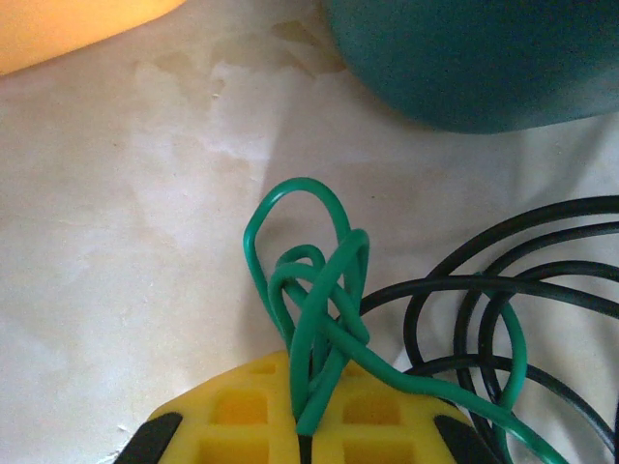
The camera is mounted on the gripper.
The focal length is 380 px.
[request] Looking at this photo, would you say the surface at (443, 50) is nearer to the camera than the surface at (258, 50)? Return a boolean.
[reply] true
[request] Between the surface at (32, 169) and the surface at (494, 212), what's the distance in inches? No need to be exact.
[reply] 5in
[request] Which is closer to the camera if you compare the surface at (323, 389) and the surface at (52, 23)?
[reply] the surface at (323, 389)
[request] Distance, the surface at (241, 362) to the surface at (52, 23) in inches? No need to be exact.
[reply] 4in
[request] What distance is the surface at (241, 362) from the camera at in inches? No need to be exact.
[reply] 4in
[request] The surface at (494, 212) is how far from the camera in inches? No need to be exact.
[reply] 4in
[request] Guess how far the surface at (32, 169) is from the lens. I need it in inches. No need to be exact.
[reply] 4in
